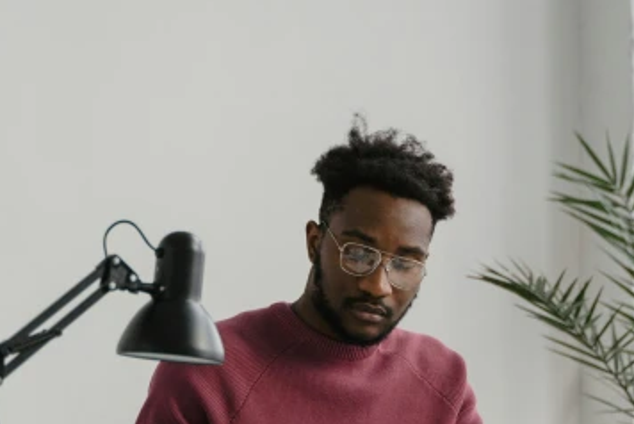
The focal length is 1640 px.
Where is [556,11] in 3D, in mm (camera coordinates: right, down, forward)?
(660, -552, 4504)

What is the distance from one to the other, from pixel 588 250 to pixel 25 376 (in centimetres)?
161

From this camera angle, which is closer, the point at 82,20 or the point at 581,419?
the point at 82,20

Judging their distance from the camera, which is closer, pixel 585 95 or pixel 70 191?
pixel 70 191

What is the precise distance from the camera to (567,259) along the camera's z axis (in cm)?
444

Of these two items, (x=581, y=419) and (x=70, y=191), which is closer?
(x=70, y=191)

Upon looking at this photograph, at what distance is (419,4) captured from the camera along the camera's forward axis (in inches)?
168

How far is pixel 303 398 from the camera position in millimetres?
2634

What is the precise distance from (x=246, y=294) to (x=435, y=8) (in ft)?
3.09

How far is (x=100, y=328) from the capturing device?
3.74 m

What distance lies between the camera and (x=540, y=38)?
4466mm

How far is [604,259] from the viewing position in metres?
4.37

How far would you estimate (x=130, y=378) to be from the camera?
3789 mm

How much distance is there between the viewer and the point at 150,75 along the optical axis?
3848 mm

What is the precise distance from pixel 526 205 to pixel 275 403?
1.91 m

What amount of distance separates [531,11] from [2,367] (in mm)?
2891

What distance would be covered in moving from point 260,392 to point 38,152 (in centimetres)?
128

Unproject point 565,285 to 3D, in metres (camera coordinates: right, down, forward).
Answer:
(0.68, 0.20, 4.46)

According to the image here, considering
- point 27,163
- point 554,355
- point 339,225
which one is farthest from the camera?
point 554,355

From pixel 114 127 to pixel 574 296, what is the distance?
55.4 inches

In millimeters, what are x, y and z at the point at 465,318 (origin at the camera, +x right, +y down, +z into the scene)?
(390, 278, 4278)

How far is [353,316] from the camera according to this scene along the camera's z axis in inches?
104

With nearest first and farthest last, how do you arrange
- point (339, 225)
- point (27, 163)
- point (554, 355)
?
point (339, 225), point (27, 163), point (554, 355)
